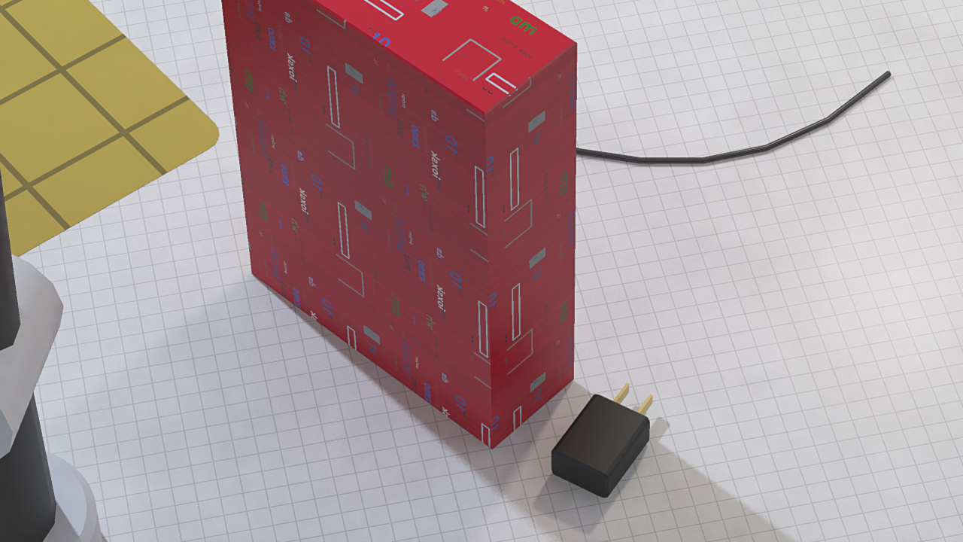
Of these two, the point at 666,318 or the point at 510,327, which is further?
the point at 666,318

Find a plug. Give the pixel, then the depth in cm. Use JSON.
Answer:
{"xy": [602, 443], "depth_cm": 140.6}

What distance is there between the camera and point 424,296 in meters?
1.387

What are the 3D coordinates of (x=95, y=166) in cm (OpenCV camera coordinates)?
(-19.5, -5.3, 155.0)

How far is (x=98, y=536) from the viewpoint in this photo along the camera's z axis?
1.375 m

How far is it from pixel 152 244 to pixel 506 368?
0.220m

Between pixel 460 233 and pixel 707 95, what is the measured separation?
0.938ft

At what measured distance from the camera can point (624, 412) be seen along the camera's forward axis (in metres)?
1.418

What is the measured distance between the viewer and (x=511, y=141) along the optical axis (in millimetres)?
1286

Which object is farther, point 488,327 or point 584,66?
point 584,66

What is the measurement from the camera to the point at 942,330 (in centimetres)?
147.1

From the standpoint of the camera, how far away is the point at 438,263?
135.9cm

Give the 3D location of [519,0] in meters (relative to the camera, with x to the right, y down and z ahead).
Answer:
(0.020, -0.143, 1.624)

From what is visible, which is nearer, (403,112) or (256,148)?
(403,112)

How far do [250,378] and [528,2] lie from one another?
0.287 meters

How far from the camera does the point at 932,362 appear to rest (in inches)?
57.42

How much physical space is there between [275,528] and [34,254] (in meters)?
0.210

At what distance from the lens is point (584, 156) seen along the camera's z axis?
5.085 feet
